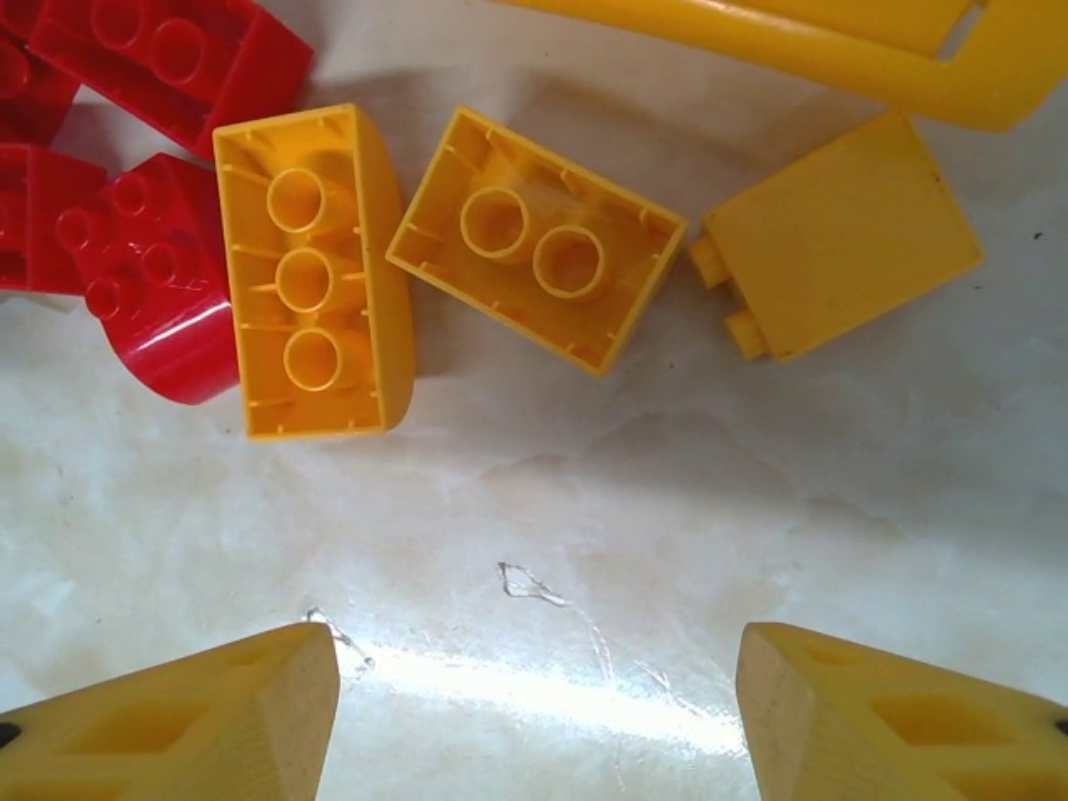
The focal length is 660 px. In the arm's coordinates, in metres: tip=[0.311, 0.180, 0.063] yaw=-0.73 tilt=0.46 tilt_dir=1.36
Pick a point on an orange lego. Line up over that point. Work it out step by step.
Orange lego: pixel (513, 229)
Going straight down, the gripper lands at: (593, 553)
Gap right in the picture ≈ -0.014 m
Gap up in the picture ≈ 0.068 m
Picture right, in the arm's axes = (cos(yaw), sin(yaw)) = (cos(-0.73), sin(-0.73)) = (0.745, -0.667)
Picture up, in the arm's axes = (-sin(yaw), cos(yaw)) = (0.667, 0.745)
Move = gap right × picture right + gap up × picture up = -0.014 × (0.745, -0.667) + 0.068 × (0.667, 0.745) = (0.035, 0.060) m
Goal = tip + move = (0.311, 0.180) + (0.035, 0.060) = (0.346, 0.240) m
Length of the move = √(0.035² + 0.060²) = 0.069 m
Lined up to begin with (within 0.02 m)? 0.069 ≥ 0.02, so no
